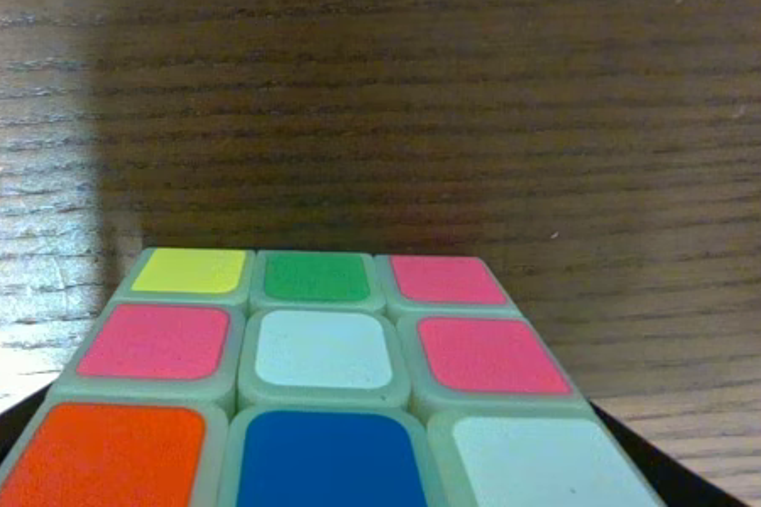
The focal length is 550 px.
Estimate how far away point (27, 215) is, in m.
0.09
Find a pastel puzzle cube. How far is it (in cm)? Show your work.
Location: (303, 279)
Endpoints: (252, 281), (376, 281)
Apparent size = 376 - 252 = 124 px
Physical size: about 1.8 cm
Depth = focal length * physical size / apparent size = 550 * 1.8 / 124 = 8.0 cm
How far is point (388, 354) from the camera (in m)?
0.06
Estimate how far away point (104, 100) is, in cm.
8.2
